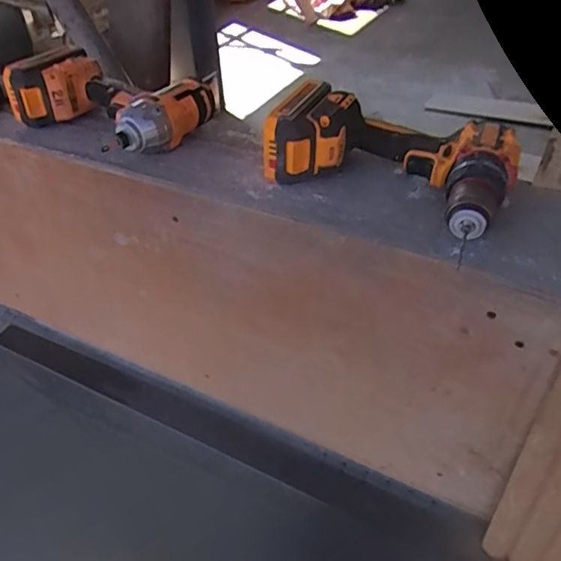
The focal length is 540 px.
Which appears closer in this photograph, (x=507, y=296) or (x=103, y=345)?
(x=507, y=296)

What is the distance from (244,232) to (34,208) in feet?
1.129

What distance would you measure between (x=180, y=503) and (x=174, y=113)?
1615mm

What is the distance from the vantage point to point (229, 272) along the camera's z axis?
630mm

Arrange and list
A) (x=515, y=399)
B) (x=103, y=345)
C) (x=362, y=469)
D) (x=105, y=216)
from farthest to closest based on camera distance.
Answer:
(x=103, y=345), (x=362, y=469), (x=105, y=216), (x=515, y=399)

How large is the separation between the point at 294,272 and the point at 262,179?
0.110 m

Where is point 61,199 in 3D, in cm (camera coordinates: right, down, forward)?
(-27.5, -10.2, 68.6)

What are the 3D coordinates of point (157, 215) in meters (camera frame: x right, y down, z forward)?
(-0.141, -0.074, 0.624)

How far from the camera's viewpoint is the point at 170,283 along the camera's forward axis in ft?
2.343

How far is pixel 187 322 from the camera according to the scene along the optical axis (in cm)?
76.6

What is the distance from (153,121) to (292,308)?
0.867 feet

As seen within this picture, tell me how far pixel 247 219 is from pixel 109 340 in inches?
17.61

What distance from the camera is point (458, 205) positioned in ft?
1.551

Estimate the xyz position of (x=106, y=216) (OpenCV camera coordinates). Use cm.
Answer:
(-21.1, -7.8, 65.9)

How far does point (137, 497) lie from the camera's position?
189.5 cm

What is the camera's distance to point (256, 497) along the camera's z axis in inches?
77.29

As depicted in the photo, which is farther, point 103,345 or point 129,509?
point 129,509

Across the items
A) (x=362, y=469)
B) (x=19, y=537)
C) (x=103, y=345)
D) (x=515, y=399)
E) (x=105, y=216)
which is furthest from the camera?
(x=19, y=537)

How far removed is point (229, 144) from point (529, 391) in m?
0.434

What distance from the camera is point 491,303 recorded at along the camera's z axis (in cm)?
47.7

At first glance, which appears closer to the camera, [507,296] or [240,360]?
[507,296]

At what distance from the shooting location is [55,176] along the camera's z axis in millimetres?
665

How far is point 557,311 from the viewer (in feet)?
1.461
